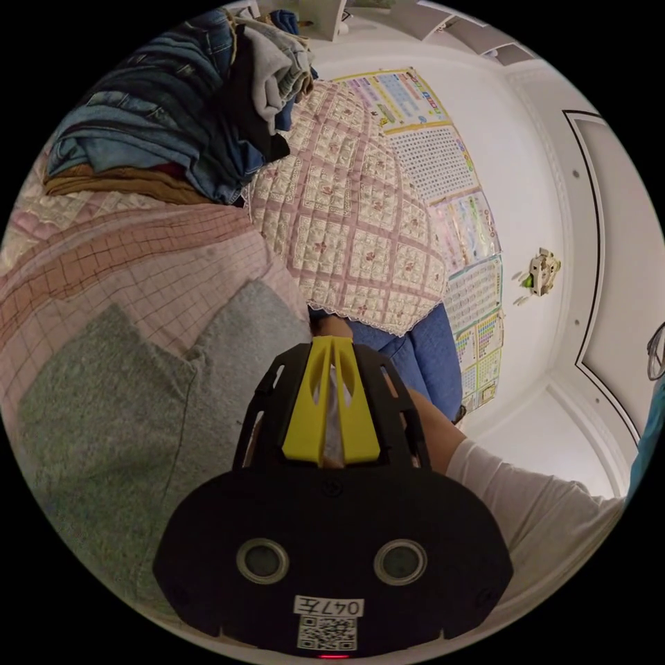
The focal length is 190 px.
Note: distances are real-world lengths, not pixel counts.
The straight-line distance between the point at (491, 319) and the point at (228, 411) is 2817 mm.
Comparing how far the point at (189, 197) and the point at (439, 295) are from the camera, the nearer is the point at (189, 197).
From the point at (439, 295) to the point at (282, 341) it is 1123 mm.
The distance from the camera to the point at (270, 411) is 75 mm.
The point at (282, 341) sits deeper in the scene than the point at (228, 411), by 336 mm.
